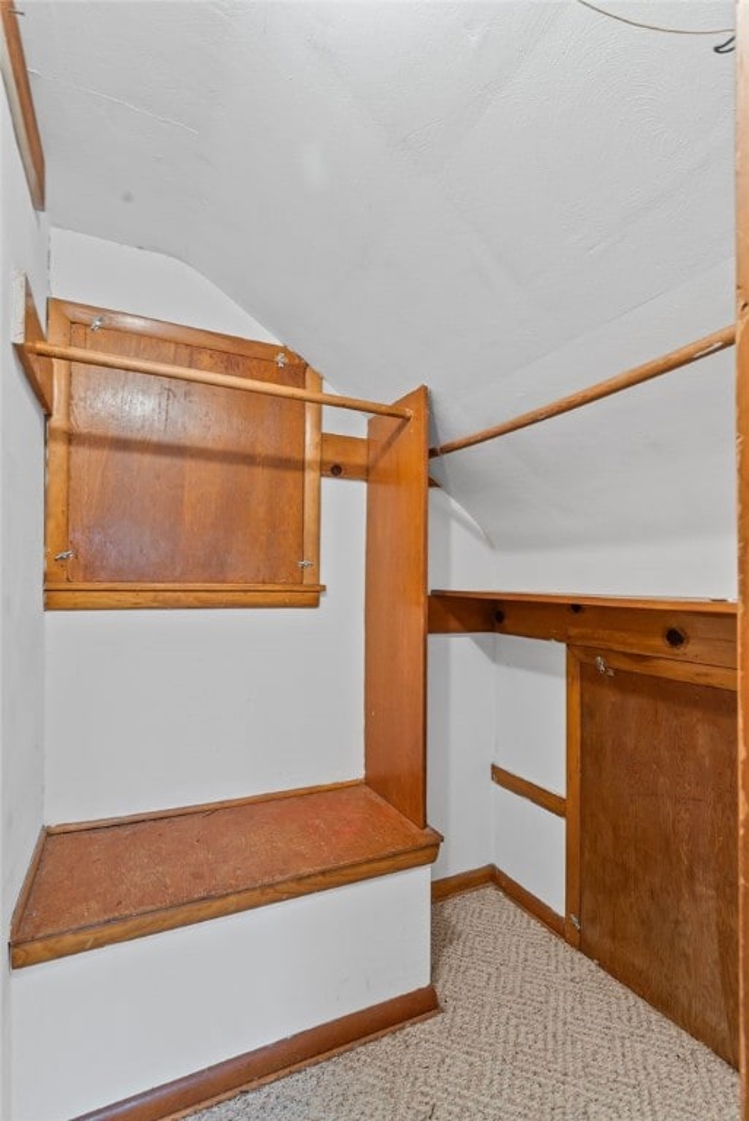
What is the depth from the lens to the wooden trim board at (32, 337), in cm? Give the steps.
Edges: (15, 281), (49, 415)
Physical size parallel to the image plane ≈ 32.3 cm
Size in the image = √((49 − 15)² + (415 − 281)²) = 138 px
Focal length ≈ 530 px
Depth = focal length × physical size / size in the image = 530 × 32.3 / 138 = 124.1 cm
